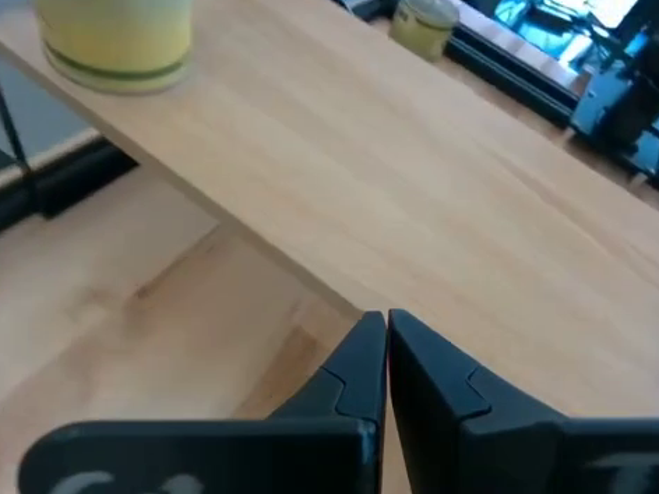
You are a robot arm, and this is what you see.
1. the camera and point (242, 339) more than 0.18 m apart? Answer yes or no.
yes
